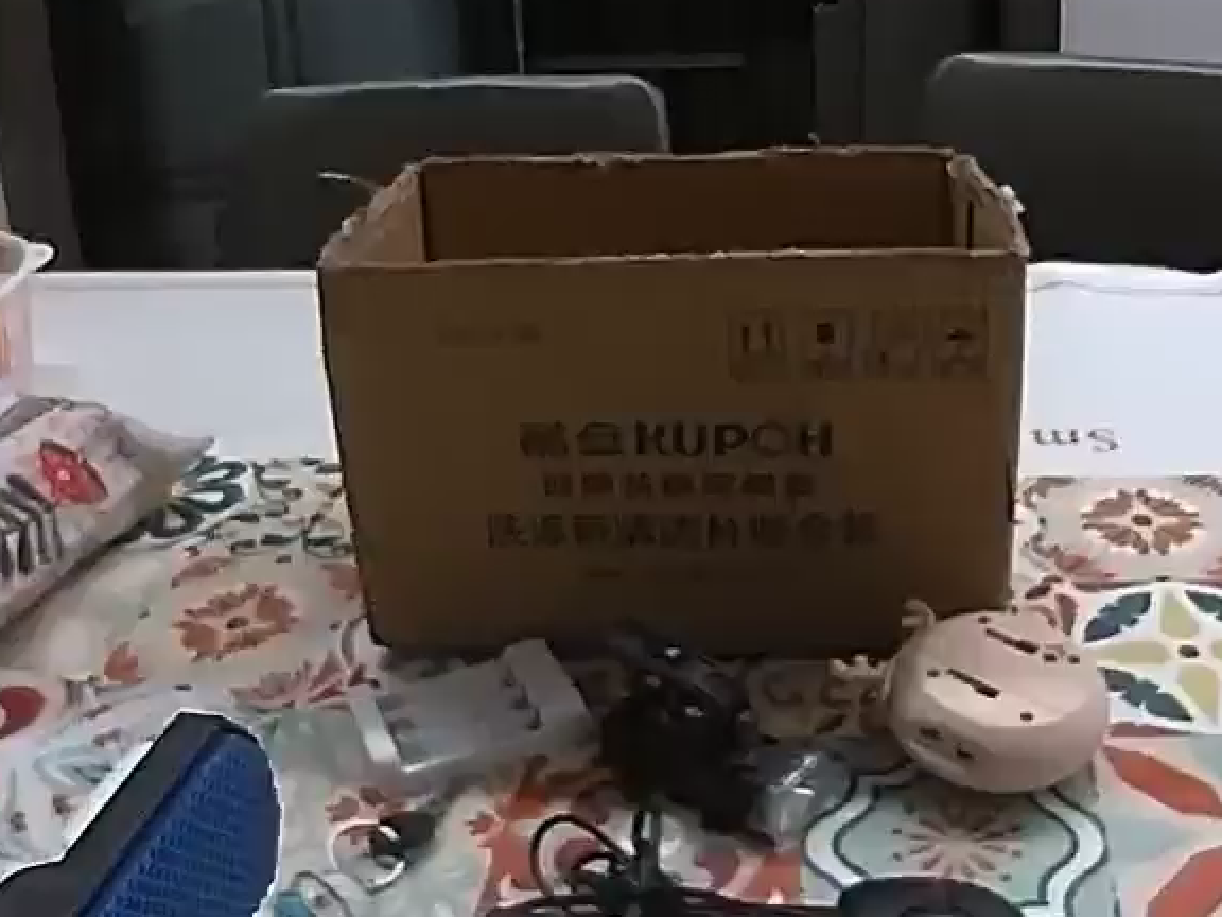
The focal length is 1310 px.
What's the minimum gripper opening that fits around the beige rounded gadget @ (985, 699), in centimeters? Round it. ~7 cm
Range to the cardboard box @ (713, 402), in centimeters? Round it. ~41 cm
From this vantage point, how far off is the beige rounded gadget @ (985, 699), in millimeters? ~381 mm
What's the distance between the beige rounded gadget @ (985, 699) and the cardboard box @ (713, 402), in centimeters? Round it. ~12 cm
